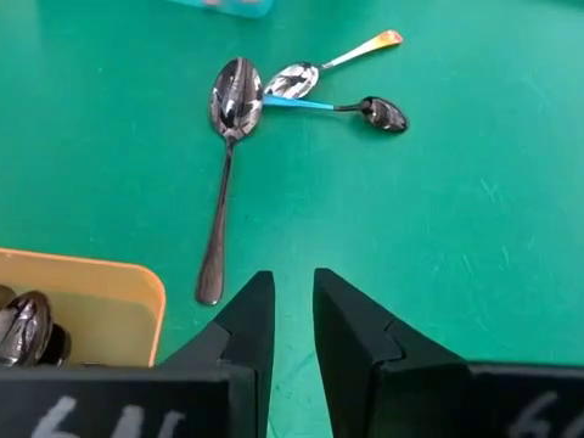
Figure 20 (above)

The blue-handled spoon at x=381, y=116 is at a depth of 35.7cm.
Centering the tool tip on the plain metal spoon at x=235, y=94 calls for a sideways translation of 2.3cm to the left.
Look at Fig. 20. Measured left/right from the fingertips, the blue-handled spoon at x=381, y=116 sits 10.8cm to the right.
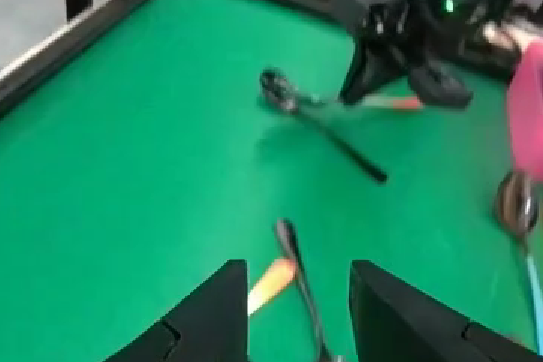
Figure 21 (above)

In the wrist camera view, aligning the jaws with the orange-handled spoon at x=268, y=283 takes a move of 0.1cm to the left and 12.4cm down.
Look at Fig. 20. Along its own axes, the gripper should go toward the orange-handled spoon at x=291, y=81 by 2.7cm to the right and 4.8cm up.
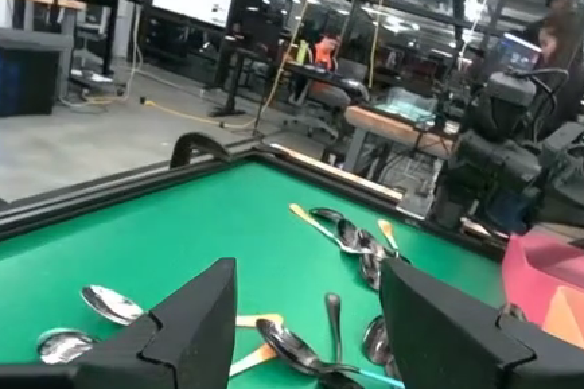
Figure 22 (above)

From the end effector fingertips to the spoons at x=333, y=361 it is 27.8cm.
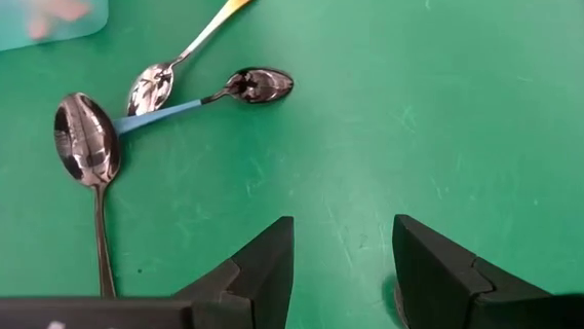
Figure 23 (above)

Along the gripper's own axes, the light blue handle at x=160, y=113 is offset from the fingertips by 12.6cm to the left, 0.8cm up and 16.5cm forward.
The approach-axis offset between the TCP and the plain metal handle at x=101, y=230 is 10.9cm.
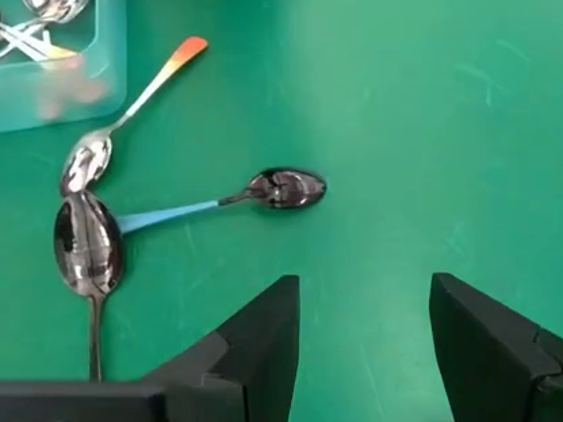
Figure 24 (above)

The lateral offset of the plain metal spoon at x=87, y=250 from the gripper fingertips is 15.1cm to the left.
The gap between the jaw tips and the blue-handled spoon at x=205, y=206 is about 21.7cm.
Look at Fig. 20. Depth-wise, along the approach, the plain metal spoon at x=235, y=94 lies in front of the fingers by 23.7cm.
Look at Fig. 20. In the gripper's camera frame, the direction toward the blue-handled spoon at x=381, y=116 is up.
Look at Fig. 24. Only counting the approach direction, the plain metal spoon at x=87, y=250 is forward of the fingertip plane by 14.7cm.
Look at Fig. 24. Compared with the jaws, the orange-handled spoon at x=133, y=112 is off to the left.
